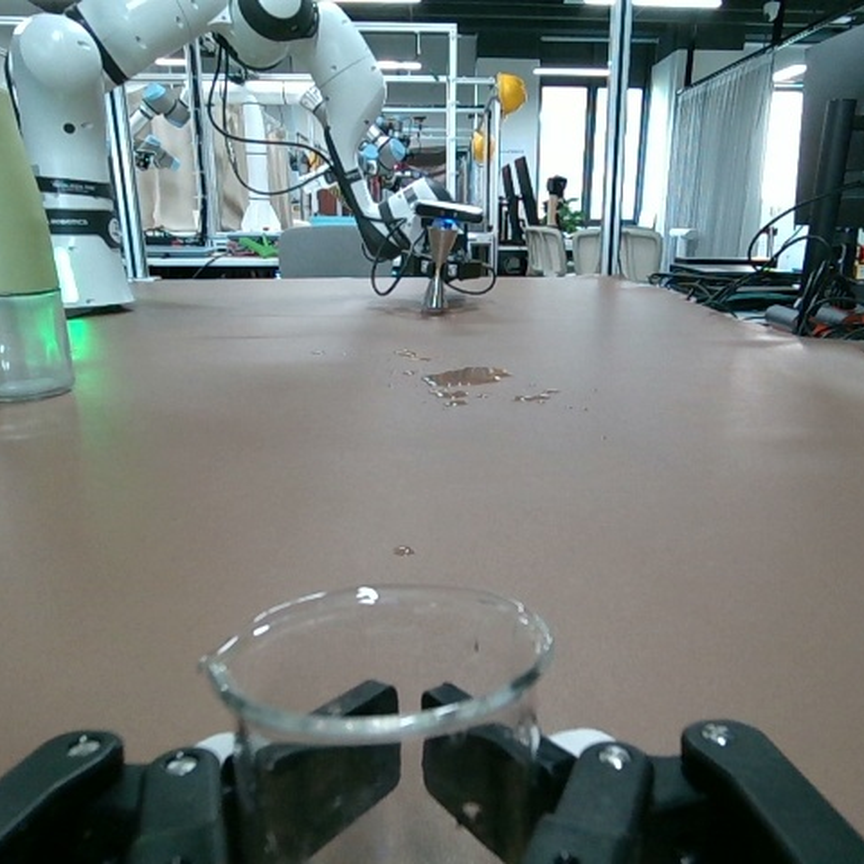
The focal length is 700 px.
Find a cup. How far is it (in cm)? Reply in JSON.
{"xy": [378, 701], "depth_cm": 13.9}
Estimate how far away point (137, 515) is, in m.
0.342
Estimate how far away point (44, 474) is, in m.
0.397
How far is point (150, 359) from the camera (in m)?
0.726
